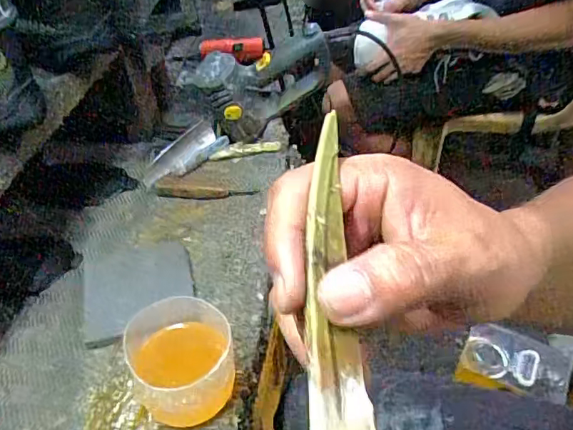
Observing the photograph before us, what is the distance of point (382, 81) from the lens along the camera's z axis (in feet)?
3.237

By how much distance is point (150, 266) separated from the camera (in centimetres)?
57.1

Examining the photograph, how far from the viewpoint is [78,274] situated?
57.6 centimetres

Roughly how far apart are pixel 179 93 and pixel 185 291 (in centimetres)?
33.3

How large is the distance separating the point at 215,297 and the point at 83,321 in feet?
0.480

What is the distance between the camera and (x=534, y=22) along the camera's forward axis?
91.1 centimetres

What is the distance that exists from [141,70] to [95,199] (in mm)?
213

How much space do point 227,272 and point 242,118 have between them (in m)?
0.298

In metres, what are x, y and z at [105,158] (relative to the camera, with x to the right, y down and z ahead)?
(-0.256, -0.079, 0.676)

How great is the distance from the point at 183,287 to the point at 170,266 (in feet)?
0.128

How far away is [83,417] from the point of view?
0.458 metres

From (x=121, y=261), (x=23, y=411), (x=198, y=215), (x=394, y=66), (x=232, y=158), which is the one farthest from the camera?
(x=394, y=66)

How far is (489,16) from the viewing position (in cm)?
89.0

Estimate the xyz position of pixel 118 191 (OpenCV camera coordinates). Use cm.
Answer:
(-23.6, -3.3, 67.6)

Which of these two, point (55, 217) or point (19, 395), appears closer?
point (19, 395)

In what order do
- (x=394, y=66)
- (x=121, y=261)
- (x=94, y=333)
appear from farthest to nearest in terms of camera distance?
(x=394, y=66), (x=121, y=261), (x=94, y=333)

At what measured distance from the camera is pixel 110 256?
1.918 feet

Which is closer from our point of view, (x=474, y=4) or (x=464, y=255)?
(x=464, y=255)

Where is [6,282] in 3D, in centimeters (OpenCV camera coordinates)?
(-32.3, 7.8, 55.1)

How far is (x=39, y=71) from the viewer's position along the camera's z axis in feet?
1.806

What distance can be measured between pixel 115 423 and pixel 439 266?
389 mm

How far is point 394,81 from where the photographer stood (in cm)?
99.1

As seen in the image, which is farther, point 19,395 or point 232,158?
point 232,158
